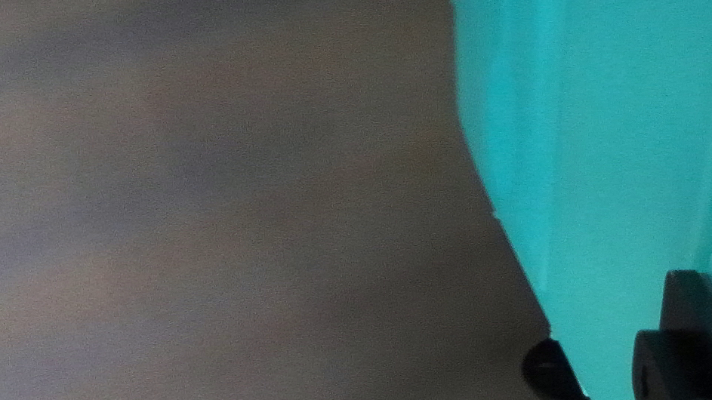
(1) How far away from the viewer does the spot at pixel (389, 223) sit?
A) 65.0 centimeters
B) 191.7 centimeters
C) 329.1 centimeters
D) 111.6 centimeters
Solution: A
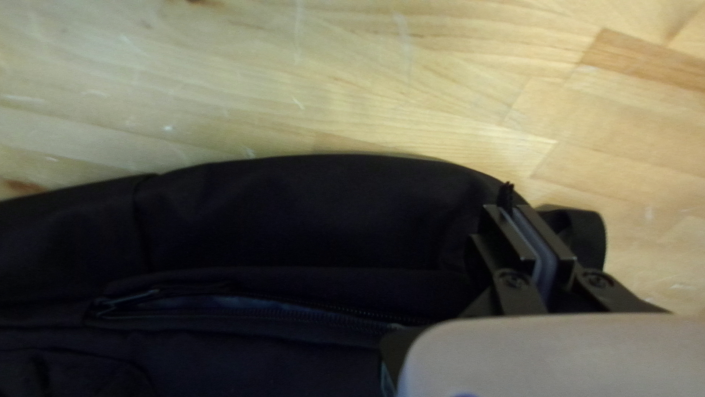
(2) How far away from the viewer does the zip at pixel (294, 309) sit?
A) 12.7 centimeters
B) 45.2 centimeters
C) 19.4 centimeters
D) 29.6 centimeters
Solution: C
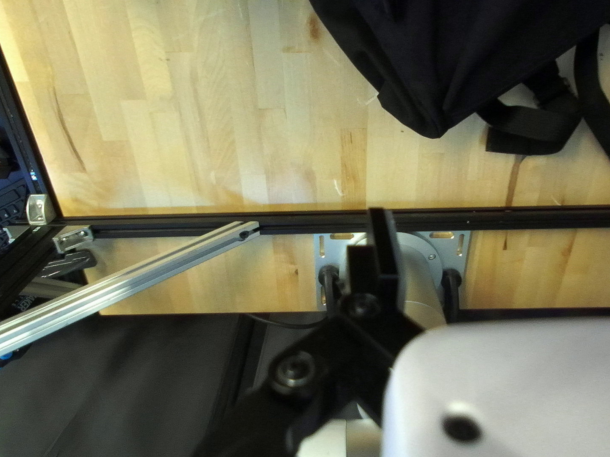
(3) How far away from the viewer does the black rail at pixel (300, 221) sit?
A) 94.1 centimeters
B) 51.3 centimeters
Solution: B
